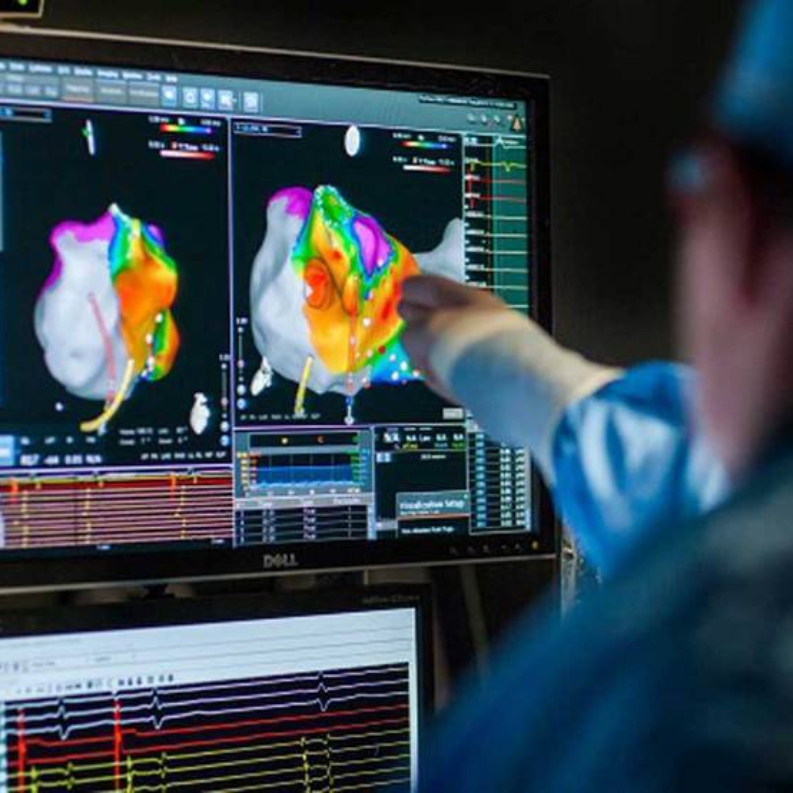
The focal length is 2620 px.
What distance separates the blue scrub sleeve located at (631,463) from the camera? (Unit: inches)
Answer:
~66.8 in
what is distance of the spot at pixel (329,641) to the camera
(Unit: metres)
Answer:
~1.971 m
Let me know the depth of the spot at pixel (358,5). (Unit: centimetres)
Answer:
~218.4 cm
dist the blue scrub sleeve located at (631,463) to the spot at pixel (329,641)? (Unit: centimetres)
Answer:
~36.9 cm
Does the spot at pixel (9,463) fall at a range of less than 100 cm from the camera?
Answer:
no
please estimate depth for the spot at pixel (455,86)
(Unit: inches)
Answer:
~79.0 in
